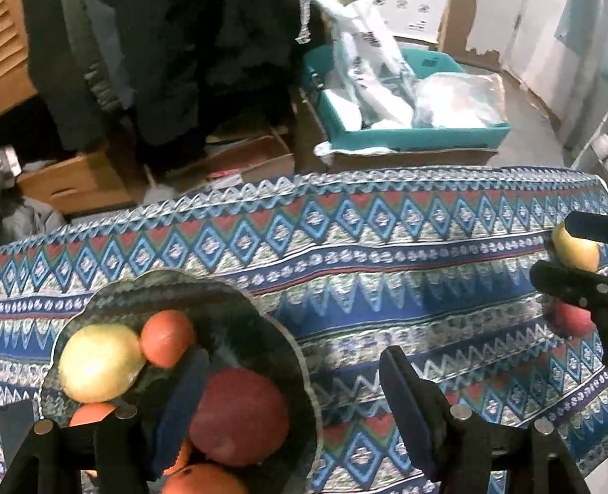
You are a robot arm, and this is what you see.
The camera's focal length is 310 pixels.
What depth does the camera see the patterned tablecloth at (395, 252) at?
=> Close to 28.5 centimeters.
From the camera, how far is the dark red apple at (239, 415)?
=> It's 16.5 centimeters away.
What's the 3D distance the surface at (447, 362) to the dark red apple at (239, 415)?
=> About 18.1 centimeters, straight-line.
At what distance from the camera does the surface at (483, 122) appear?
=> It's about 46.1 centimeters away.
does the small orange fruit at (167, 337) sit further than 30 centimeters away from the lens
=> Nope.
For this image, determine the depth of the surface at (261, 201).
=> 30.7 centimeters from the camera.
